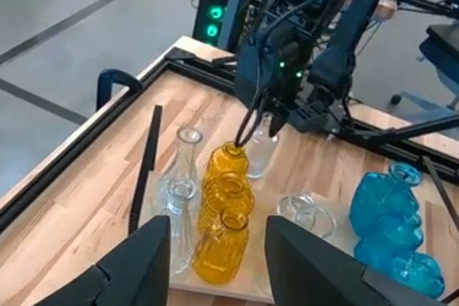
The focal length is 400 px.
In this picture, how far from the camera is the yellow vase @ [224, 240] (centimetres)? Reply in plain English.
In this image, the depth of the yellow vase @ [224, 240] is roughly 49.0 centimetres.
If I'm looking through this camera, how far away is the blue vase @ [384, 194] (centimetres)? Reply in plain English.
The blue vase @ [384, 194] lies at roughly 58.4 centimetres from the camera.
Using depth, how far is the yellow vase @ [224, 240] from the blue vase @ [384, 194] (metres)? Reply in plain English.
The vector from the yellow vase @ [224, 240] to the blue vase @ [384, 194] has a length of 0.269 metres.
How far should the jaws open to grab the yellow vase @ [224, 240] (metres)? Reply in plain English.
The width of the yellow vase @ [224, 240] is 0.057 metres.
